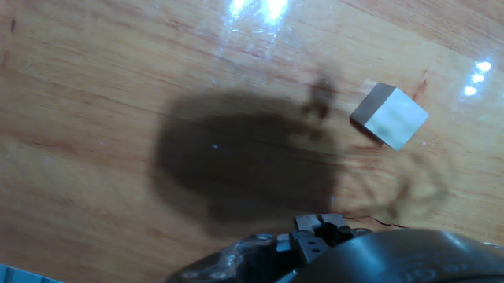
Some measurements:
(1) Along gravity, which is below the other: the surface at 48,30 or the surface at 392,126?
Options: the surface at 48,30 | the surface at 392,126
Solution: the surface at 48,30
